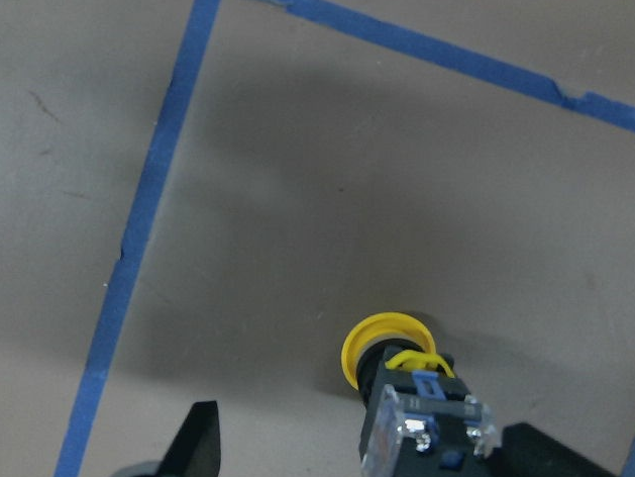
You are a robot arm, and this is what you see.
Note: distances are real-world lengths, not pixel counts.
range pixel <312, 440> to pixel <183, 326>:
7.4 cm
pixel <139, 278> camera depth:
19.4 cm
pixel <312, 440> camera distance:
20.3 cm
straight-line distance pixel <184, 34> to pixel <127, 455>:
17.7 cm
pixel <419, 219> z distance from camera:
19.7 cm
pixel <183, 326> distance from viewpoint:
19.7 cm
